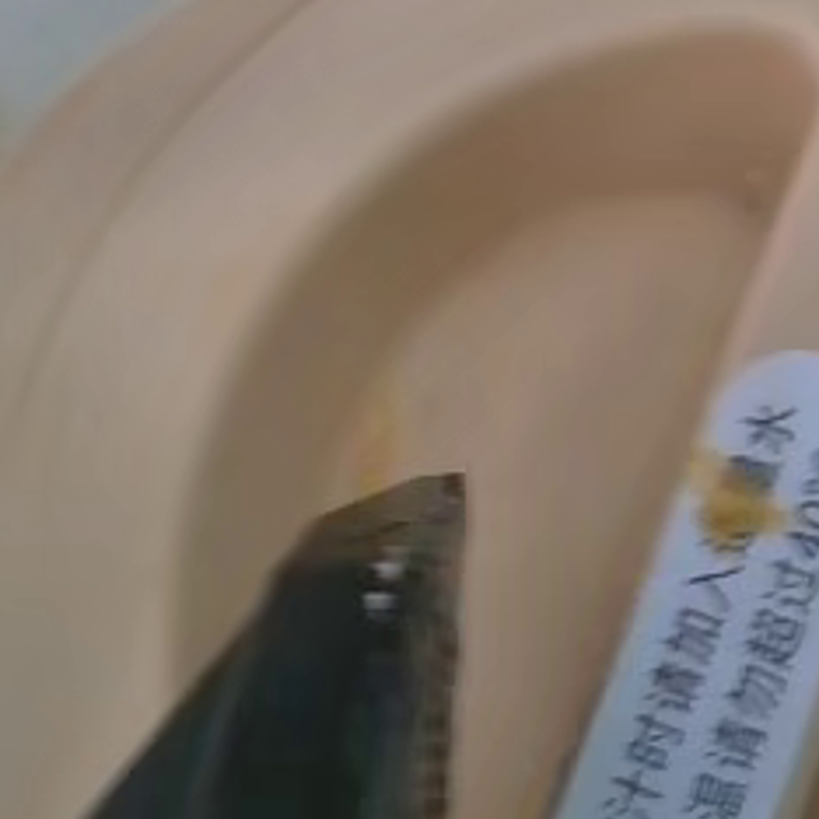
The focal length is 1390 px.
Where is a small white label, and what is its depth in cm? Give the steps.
Position in the image: (722, 670)
Edges: (632, 624), (816, 691)
Apparent span = √((816 - 632)² + (691 - 624)²) = 196 px
Actual span ≈ 1.2 cm
Depth = focal length · actual span / apparent span = 1390 · 1.2 / 196 = 8.5 cm
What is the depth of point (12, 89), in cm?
13.2
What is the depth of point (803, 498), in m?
0.09
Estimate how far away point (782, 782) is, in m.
0.08
